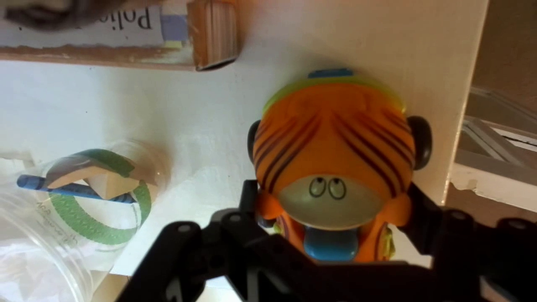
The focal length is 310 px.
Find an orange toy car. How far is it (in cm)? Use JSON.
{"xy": [338, 148], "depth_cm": 13.1}
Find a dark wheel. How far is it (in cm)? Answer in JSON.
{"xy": [418, 124], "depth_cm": 15.5}
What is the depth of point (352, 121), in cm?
13.2
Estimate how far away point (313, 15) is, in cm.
16.4
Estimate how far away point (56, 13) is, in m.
0.134
